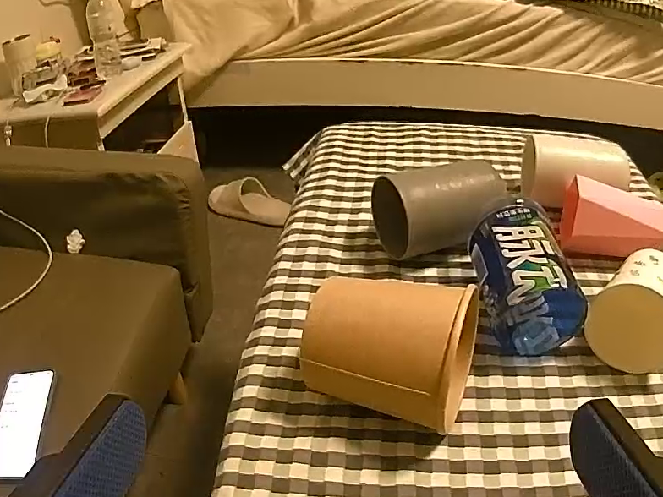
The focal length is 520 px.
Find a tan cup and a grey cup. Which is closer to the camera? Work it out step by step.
Tan cup: at (386, 345), depth ≈ 27.3 cm
Grey cup: at (424, 211), depth ≈ 40.1 cm
Compare the depths: 27.3 < 40.1
Closer: tan cup
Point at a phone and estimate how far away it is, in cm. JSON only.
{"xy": [16, 436], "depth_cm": 49.4}
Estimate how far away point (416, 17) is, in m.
1.265
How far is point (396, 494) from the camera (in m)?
0.270
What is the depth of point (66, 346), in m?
0.623
